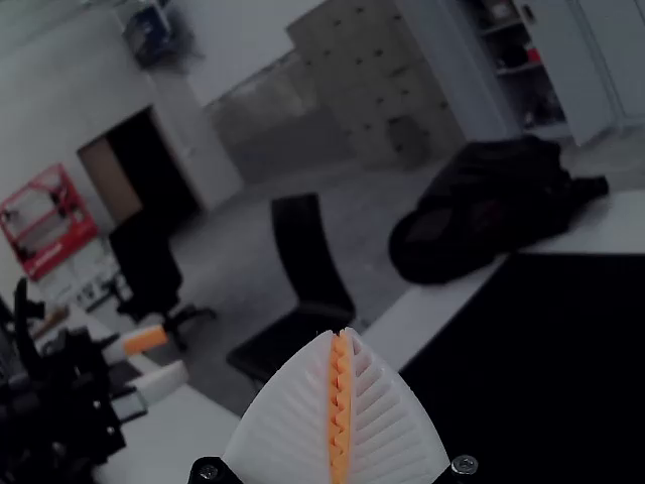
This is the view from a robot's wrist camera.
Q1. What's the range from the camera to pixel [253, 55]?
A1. ~673.0 cm.

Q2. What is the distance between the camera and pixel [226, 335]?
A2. ~408.5 cm.

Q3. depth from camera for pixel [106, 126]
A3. ~745.3 cm.

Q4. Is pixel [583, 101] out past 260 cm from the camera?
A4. Yes.

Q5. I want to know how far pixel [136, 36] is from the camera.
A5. ~723.0 cm.

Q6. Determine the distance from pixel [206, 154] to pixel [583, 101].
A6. ~630.8 cm.

